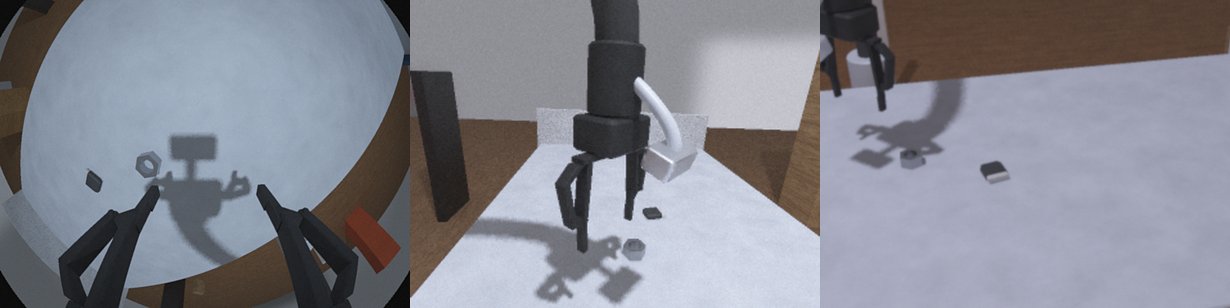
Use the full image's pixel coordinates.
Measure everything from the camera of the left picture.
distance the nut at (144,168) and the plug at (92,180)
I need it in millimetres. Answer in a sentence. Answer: The segment joining the nut at (144,168) and the plug at (92,180) has a length of 114 mm.
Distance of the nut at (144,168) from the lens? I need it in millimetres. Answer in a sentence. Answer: The distance from the camera to the nut at (144,168) is 197 mm.
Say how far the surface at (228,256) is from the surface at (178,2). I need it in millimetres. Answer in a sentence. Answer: Measured in 3D, the distance from the surface at (228,256) to the surface at (178,2) is 483 mm.
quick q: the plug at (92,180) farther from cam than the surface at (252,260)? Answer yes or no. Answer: no
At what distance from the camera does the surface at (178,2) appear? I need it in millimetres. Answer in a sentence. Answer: The surface at (178,2) lies at roughly 127 mm from the camera.
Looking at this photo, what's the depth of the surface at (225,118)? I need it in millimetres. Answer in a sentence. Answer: In this image, the depth of the surface at (225,118) is roughly 183 mm.
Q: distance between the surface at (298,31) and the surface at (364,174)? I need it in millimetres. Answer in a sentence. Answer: From the surface at (298,31) to the surface at (364,174) it is 1997 mm.
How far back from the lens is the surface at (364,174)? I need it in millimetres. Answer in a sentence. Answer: Measured from the camera, the surface at (364,174) is 976 mm away.
